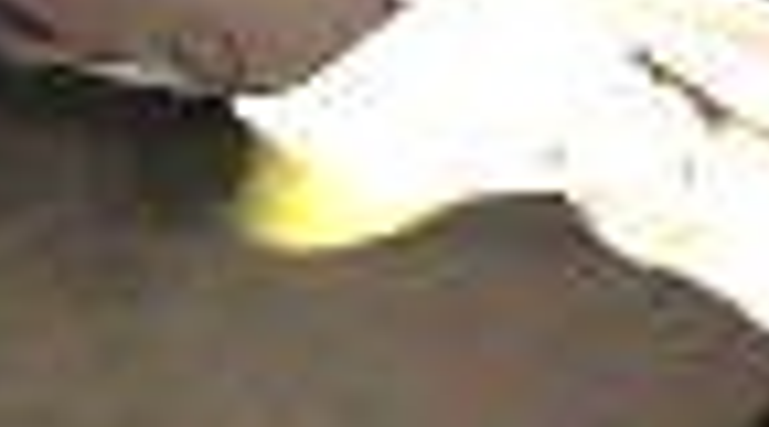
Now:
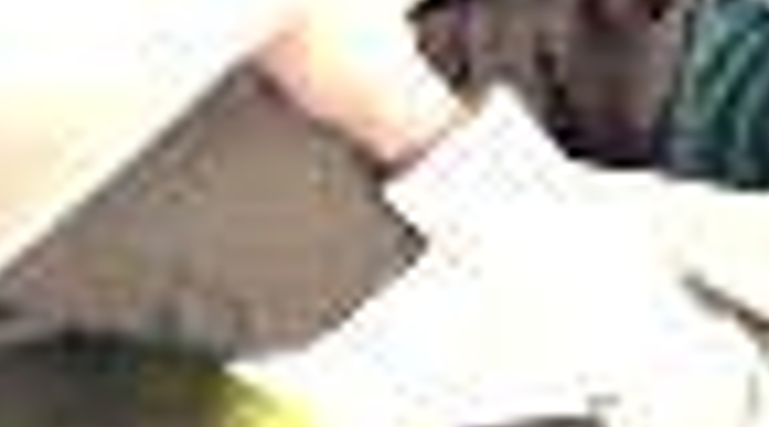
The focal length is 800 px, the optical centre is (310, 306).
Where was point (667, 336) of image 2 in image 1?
[613, 99]
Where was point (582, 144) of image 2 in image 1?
out of view
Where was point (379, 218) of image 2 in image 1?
out of view
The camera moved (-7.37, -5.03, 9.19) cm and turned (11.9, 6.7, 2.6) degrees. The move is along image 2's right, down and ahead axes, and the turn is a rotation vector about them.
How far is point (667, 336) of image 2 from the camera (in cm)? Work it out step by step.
In image 1: (613, 99)
Lens distortion: too large to triangulate
Depth by eye ≈ 44.4 cm
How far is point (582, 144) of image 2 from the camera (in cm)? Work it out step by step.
In image 1: out of view, so can't triangulate
Depth by eye ≈ 50.0 cm
